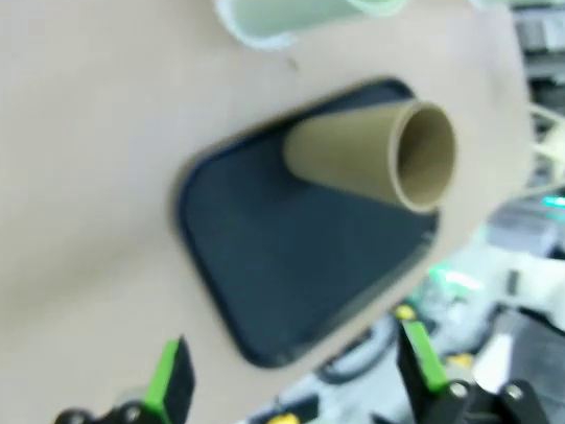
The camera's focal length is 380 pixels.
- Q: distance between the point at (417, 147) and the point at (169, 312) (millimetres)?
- 279 mm
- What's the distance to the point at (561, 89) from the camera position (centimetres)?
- 187.2 cm
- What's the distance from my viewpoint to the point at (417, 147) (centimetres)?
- 32.7 cm
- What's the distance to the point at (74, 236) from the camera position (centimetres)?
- 29.2 cm
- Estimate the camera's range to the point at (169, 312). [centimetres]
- 35.1 cm
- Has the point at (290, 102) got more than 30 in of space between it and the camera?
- No
